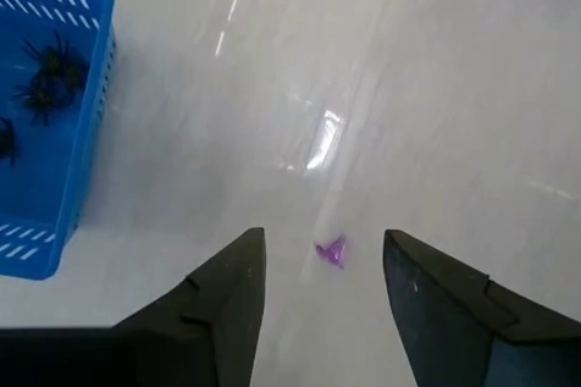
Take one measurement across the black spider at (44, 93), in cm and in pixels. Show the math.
Real size ~ 2.2 cm
Edges: (29, 109), (54, 84)
Apparent size = sqrt((54 - 29)**2 + (109 - 84)**2) = 35 px
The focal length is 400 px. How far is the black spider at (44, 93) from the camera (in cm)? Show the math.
Distance from the camera = focal length * real size / apparent size = 400 * 2.2 / 35 = 25.1 cm
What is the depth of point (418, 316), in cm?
8.3
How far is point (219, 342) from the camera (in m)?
0.060
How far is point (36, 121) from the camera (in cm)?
24.1
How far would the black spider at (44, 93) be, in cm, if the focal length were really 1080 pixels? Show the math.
Distance from the camera = focal length * real size / apparent size = 1080 * 2.2 / 35 = 67.9 cm
